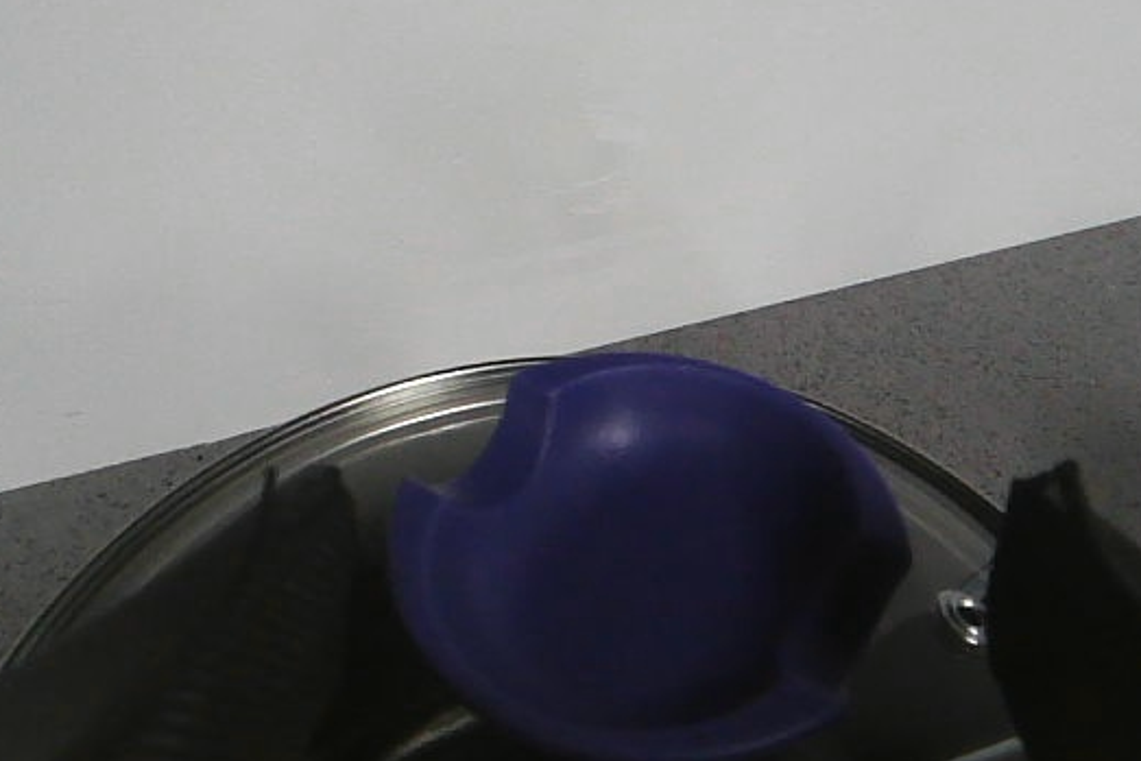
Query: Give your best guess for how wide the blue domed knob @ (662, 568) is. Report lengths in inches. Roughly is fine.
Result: around 2 in
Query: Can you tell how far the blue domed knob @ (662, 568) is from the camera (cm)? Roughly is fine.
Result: around 13 cm
